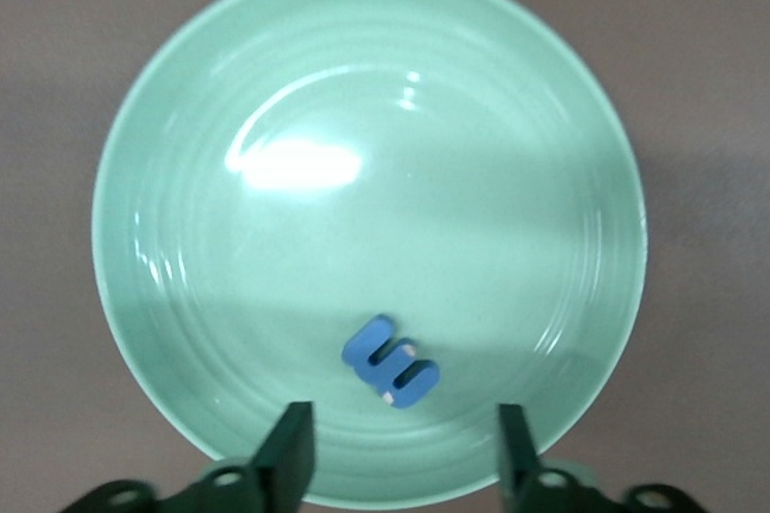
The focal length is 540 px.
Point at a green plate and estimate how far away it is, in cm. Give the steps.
Location: (197, 113)
Edges: (116, 116), (623, 348)
Apparent size = sqrt((623 - 116)^2 + (348 - 116)^2) = 558 px
Actual size ≈ 19.8 cm
Depth = focal length * actual size / apparent size = 540 * 19.8 / 558 = 19.2 cm
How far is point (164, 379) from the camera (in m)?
0.206
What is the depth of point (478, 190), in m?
0.214
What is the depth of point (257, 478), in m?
0.118
